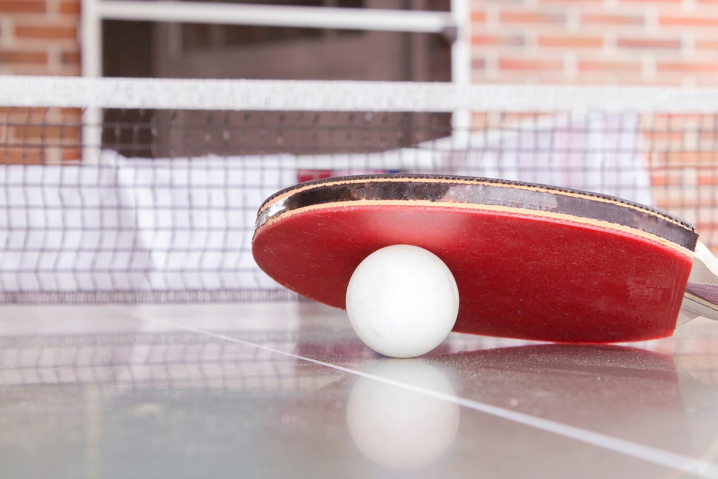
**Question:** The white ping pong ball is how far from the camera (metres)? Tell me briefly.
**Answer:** 0.332 metres, roughly.

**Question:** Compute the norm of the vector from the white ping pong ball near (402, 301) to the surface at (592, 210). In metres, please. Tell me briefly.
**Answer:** About 0.072 metres apart.

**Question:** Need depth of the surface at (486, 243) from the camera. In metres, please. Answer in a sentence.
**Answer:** I'd estimate 0.329 metres.

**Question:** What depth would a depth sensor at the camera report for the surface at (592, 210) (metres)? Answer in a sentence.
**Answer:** I'd say 0.311 metres.

